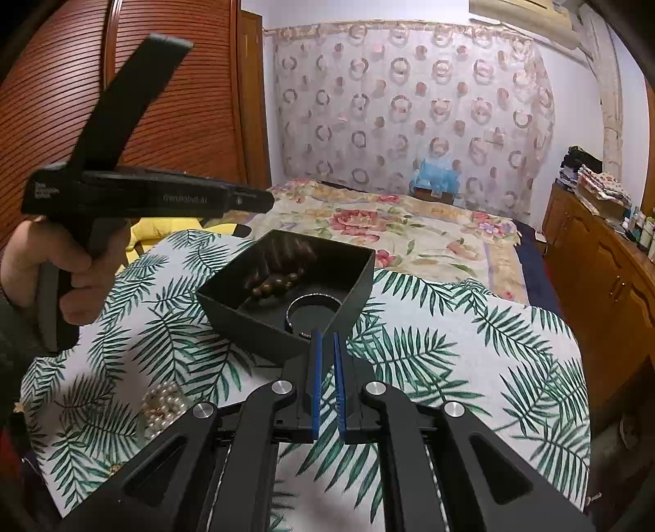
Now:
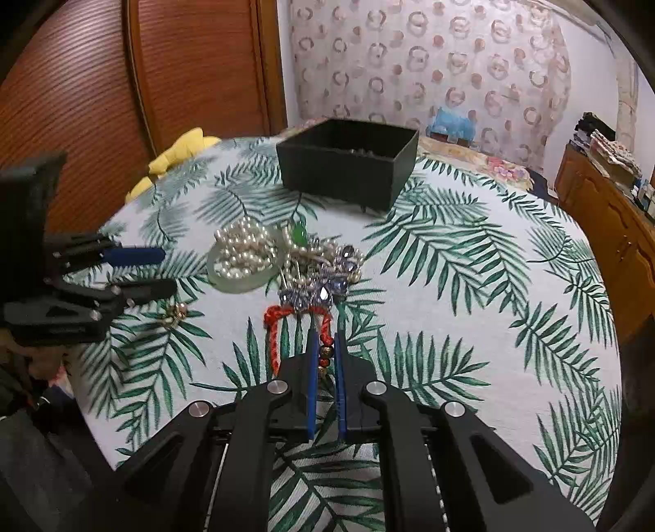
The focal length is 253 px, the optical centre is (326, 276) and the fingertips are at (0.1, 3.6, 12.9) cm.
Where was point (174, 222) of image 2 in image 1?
[114, 356]
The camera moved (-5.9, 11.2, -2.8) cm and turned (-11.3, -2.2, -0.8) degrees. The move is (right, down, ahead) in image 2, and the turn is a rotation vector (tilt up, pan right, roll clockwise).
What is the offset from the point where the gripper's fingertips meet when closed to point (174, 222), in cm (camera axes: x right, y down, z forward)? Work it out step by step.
Match in image 1: (114, 356)
Lens distortion: too large to triangulate
Estimated depth ≈ 26.0 cm
Right of the camera ≈ -18.3 cm
Down from the camera ≈ -6.5 cm
From the fingertips = (right, down, depth) - fingertips = (-18.3, -6.5, 26.0) - (0.1, 3.6, 12.9) = (-18.4, -10.1, 13.1) cm
Would closing now pinch that exact spot? no
